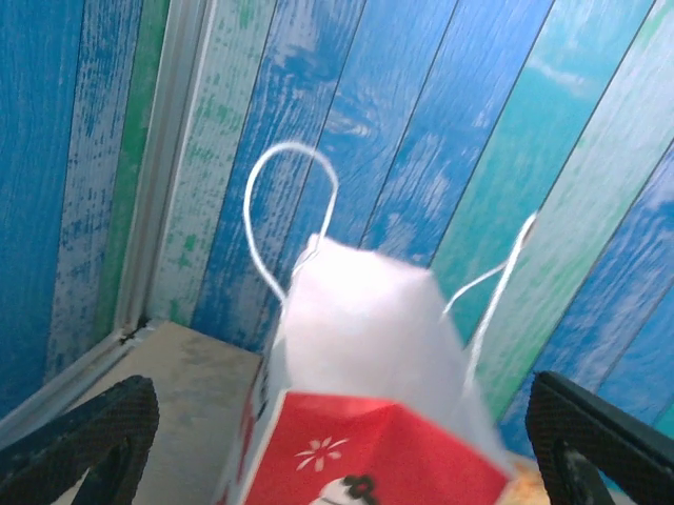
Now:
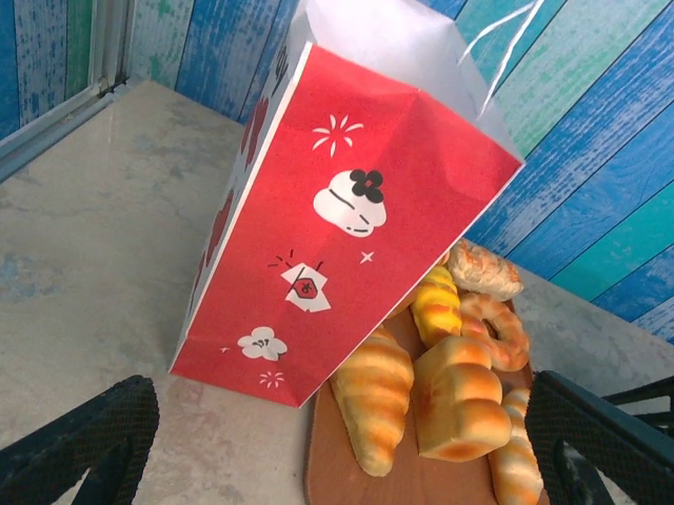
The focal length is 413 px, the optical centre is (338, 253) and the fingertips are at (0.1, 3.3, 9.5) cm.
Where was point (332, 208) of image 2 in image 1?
out of view
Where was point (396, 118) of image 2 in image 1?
[377, 428]
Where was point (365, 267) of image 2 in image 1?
out of view
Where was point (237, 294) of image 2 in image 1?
out of view
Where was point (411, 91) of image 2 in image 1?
[387, 404]
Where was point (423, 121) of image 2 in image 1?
[404, 428]
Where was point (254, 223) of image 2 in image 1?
out of view
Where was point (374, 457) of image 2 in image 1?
out of view
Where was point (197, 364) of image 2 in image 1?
out of view
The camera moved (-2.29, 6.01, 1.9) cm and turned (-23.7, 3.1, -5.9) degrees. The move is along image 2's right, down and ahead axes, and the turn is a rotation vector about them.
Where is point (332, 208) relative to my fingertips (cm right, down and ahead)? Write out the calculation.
Same point in image 1: out of view, so can't triangulate
Depth ≈ 21.7 cm
Right of the camera = (x − centre x) × depth ÷ focal length = (332 − 338) × 21.7 ÷ 413 = -0.3 cm
Down from the camera = (y − centre y) × depth ÷ focal length = (208 − 253) × 21.7 ÷ 413 = -2.4 cm
From the fingertips = (right, down, depth) − fingertips = (-0.3, -2.4, 21.7) − (0.1, 3.3, 9.5) = (-0.4, -5.7, 12.2) cm
Between the fingers? no
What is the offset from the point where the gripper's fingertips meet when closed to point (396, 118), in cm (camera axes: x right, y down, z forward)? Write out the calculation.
Same point in image 1: (377, 428)
Lens distortion: small
With the camera's turn undone = (377, 428) rotated by (23.7, -3.1, 5.9) degrees = (344, 249)
Parallax in y = 249 − 118 = 131 px
Pixels from centre = 249 − 253 = -4 px
Depth = (focal length × move down − pixels from centre × move ahead) ÷ parallax = (413 × 6.01 − (-4) × 1.9) ÷ 131 = (2482.13 − (-7.6)) ÷ 131 = 2489.73 ÷ 131 = 19.0 cm
Right of the camera = (x − centre x) × depth ÷ focal length = (396 − 338) × 19.0 ÷ 413 = 2.7 cm
Down from the camera = (y − centre y) × depth ÷ focal length = (118 − 253) × 19.0 ÷ 413 = -6.2 cm
From the fingertips = (right, down, depth) − fingertips = (2.7, -6.2, 19.0) − (0.1, 3.3, 9.5) = (2.6, -9.5, 9.5) cm
Between the fingers? no
